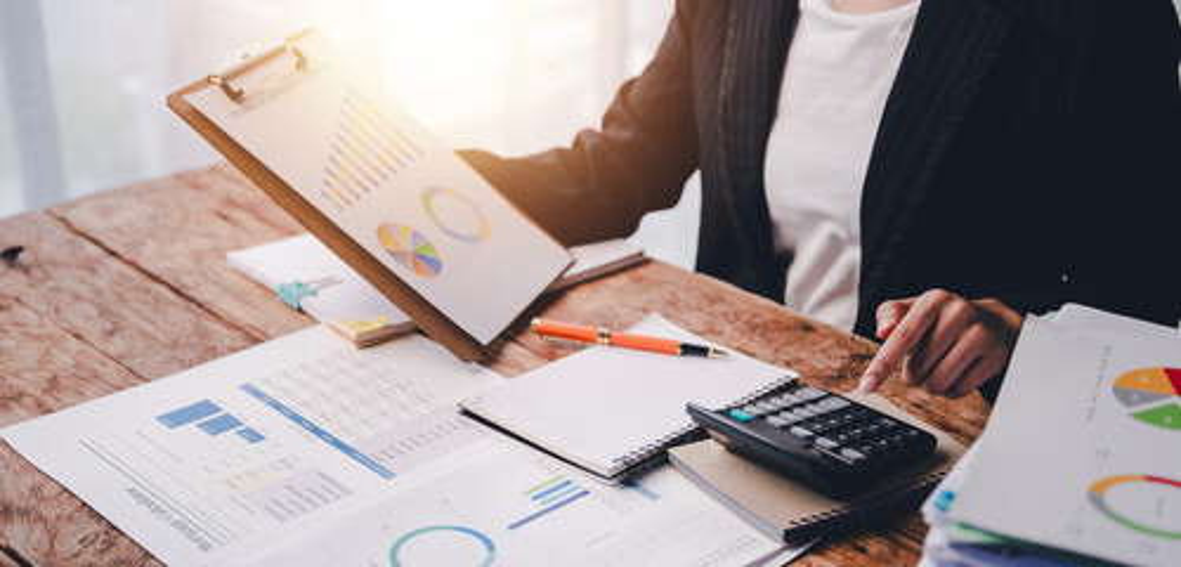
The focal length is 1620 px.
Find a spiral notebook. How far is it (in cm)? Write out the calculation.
Location: (622, 402)
Edge pixels: (471, 414), (794, 374)
Size in the image = √((794 - 471)² + (414 - 374)²) = 325 px
Physical size ≈ 22.5 cm
Depth = focal length · physical size / size in the image = 1620 · 22.5 / 325 = 112.2 cm
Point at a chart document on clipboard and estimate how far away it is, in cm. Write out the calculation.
Location: (383, 183)
Edge pixels: (237, 69), (530, 301)
Size in the image = √((530 - 237)² + (301 - 69)²) = 374 px
Physical size ≈ 29.0 cm
Depth = focal length · physical size / size in the image = 1620 · 29.0 / 374 = 125.6 cm
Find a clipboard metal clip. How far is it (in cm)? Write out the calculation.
Location: (261, 60)
Edge pixels: (218, 86), (310, 31)
Size in the image = √((310 - 218)² + (86 - 31)²) = 107 px
Physical size ≈ 7.8 cm
Depth = focal length · physical size / size in the image = 1620 · 7.8 / 107 = 118.1 cm
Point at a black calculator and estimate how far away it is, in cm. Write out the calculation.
Location: (818, 438)
Edge pixels: (690, 414), (934, 450)
Size in the image = √((934 - 690)² + (450 - 414)²) = 247 px
Physical size ≈ 15.6 cm
Depth = focal length · physical size / size in the image = 1620 · 15.6 / 247 = 102.3 cm
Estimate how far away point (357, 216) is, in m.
1.221
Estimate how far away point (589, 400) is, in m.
1.127
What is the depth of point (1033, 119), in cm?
134.8
